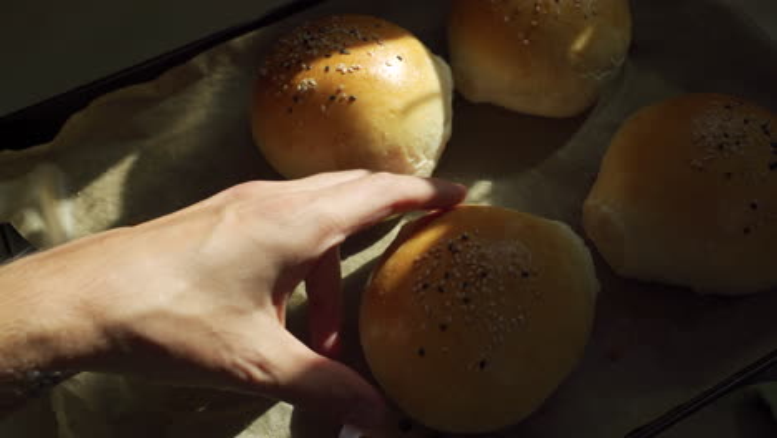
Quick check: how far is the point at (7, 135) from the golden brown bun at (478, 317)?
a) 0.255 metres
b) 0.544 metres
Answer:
a)
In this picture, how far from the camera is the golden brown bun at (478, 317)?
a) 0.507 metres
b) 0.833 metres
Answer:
a)
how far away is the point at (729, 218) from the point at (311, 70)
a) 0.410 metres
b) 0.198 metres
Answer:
b)
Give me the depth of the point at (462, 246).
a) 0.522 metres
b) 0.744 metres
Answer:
a)
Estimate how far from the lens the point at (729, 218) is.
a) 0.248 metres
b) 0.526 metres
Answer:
b)
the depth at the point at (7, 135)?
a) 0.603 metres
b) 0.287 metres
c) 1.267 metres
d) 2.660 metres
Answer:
a)
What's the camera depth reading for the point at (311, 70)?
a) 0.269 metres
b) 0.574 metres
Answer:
b)
